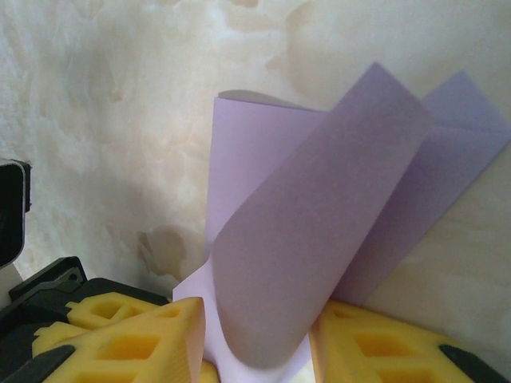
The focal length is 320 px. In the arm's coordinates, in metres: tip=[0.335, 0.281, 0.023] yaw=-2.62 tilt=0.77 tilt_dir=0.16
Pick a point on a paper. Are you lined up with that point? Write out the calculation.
Paper: pixel (304, 181)
Where the gripper would land if lowered straight down: (257, 313)
Gap right in the image ≈ 0.014 m
Gap up in the image ≈ 0.042 m
Image right, in the arm's axes = (cos(yaw), sin(yaw)) = (cos(-2.62), sin(-2.62)) = (-0.867, -0.498)
Image up, in the arm's axes = (-sin(yaw), cos(yaw)) = (0.498, -0.867)
Move = gap right × image right + gap up × image up = 0.014 × (-0.867, -0.498) + 0.042 × (0.498, -0.867) = (0.009, -0.043) m
Goal = tip + move = (0.335, 0.281) + (0.009, -0.043) = (0.344, 0.238) m
Length of the move = √(0.009² + (-0.043)²) = 0.044 m
Lined up (within 0.02 m)? 0.044 ≥ 0.02, so no
